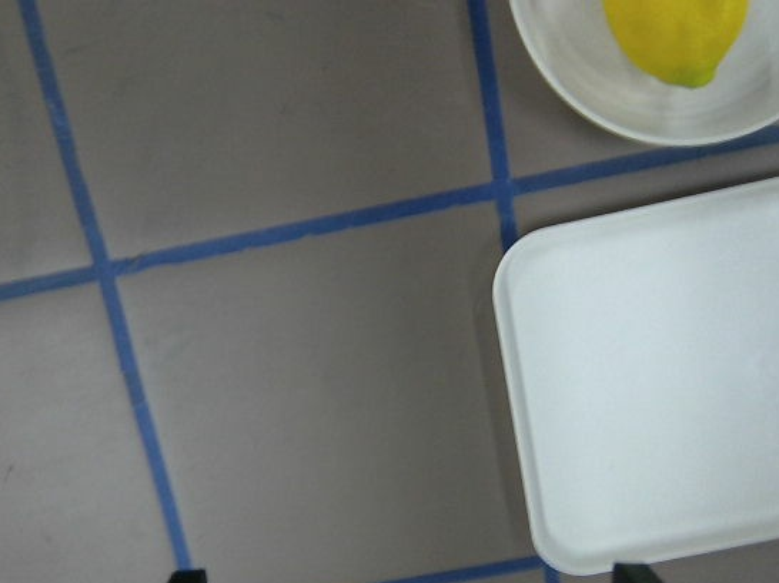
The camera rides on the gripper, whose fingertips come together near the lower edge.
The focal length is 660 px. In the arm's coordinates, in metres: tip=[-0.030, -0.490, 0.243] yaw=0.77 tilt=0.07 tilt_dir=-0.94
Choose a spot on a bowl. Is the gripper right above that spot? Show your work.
Bowl: at (761, 81)
Going straight down, the gripper lands at: (380, 364)
Gap right in the picture: about 0.207 m
Gap up in the picture: about 0.155 m
Picture right, in the arm's axes = (cos(yaw), sin(yaw)) = (cos(0.77), sin(0.77)) = (0.718, 0.696)
Picture up, in the arm's axes = (-sin(yaw), cos(yaw)) = (-0.696, 0.718)
Move = gap right * picture right + gap up * picture up = 0.207 * (0.718, 0.696) + 0.155 * (-0.696, 0.718) = (0.041, 0.255) m
Target = tip + move = (-0.030, -0.490) + (0.041, 0.255) = (0.011, -0.235) m
Length of the move = sqrt(0.041^2 + 0.255^2) = 0.258 m
Lined up (within 0.02 m)? 0.258 >= 0.02, so no
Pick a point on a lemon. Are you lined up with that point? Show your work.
Lemon: at (678, 42)
Going straight down, the gripper lands at: (380, 364)
Gap right in the picture: about 0.142 m
Gap up in the picture: about 0.165 m
Picture right, in the arm's axes = (cos(yaw), sin(yaw)) = (cos(0.77), sin(0.77)) = (0.718, 0.696)
Picture up, in the arm's axes = (-sin(yaw), cos(yaw)) = (-0.696, 0.718)
Move = gap right * picture right + gap up * picture up = 0.142 * (0.718, 0.696) + 0.165 * (-0.696, 0.718) = (-0.013, 0.217) m
Target = tip + move = (-0.030, -0.490) + (-0.013, 0.217) = (-0.043, -0.273) m
Length of the move = sqrt((-0.013)^2 + 0.217^2) = 0.217 m
Lined up (within 0.02 m)? 0.217 >= 0.02, so no
